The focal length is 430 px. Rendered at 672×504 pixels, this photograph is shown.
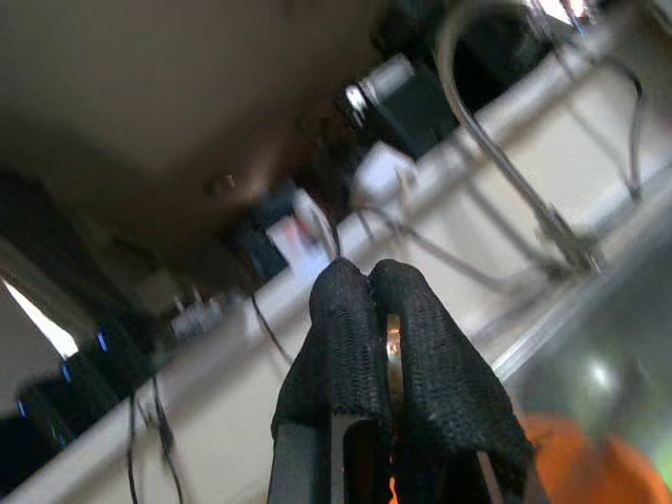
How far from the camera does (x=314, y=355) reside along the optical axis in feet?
0.221

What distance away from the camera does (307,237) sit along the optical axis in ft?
1.981

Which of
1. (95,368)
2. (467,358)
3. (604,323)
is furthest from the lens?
(95,368)

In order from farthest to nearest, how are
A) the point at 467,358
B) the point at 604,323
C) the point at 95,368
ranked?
the point at 95,368 → the point at 604,323 → the point at 467,358

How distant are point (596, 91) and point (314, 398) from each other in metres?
0.760

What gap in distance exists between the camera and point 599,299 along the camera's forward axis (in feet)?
1.557

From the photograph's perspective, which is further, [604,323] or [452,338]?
[604,323]

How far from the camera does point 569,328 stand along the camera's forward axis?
1.526 feet

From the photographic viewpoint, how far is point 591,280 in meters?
0.493

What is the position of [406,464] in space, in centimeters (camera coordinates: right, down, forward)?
(1.0, 3.0, 6.1)

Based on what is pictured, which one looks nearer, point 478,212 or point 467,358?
point 467,358

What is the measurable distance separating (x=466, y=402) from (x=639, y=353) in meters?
0.514

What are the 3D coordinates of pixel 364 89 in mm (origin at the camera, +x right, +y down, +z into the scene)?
(42, -276, 695)

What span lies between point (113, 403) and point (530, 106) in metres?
0.700

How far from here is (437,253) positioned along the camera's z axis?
589mm

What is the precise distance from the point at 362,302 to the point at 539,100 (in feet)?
2.063

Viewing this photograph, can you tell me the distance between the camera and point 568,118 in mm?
635

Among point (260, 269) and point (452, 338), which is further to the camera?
point (260, 269)

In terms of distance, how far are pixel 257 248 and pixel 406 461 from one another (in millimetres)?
564

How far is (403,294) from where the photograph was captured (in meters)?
0.079

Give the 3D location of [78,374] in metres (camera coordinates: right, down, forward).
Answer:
(-0.352, 0.157, 0.570)

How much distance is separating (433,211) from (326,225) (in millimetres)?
160

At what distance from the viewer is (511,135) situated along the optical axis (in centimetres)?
61.7
